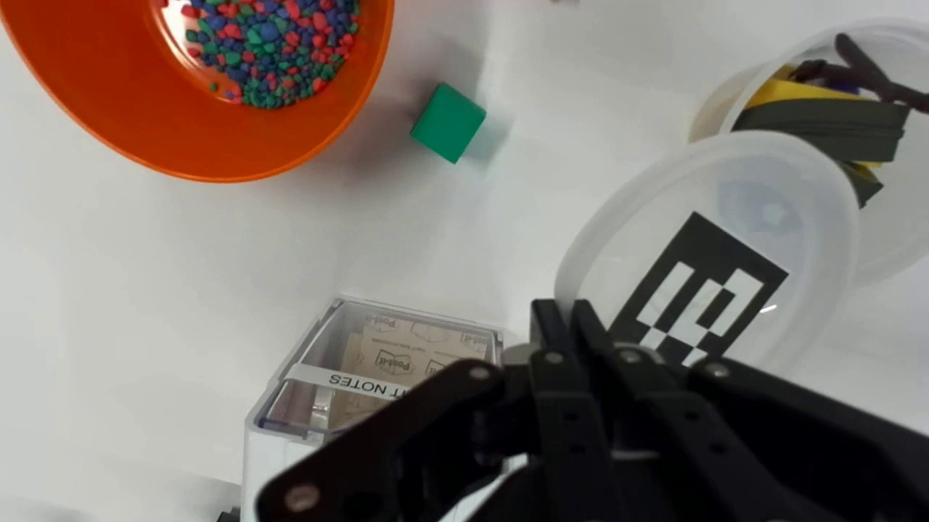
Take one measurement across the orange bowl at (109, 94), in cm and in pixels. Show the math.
Physical size ≈ 15.1 cm
Edge pixels: (47, 91), (371, 91)
Size in the image = 371 - 47 = 324 px
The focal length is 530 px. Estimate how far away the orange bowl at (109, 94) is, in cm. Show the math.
Distance from the camera = focal length * physical size / size in the image = 530 * 15.1 / 324 = 24.7 cm
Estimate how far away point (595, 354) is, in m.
0.14
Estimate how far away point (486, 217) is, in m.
0.32
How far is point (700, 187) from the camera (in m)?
0.16
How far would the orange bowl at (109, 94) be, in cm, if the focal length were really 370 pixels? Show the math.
Distance from the camera = focal length * physical size / size in the image = 370 * 15.1 / 324 = 17.2 cm
